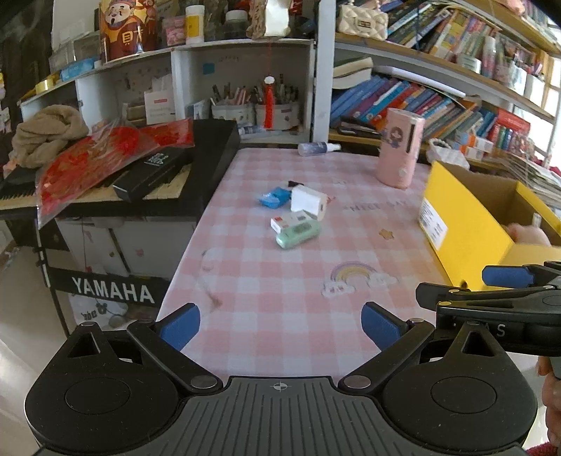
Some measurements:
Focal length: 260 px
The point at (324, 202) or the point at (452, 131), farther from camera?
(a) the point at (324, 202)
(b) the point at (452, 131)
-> (b) the point at (452, 131)
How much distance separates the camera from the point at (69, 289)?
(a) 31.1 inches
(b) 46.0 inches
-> (a) 31.1 inches
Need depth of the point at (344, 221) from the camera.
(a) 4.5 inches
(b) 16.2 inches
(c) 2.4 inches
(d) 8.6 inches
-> (b) 16.2 inches
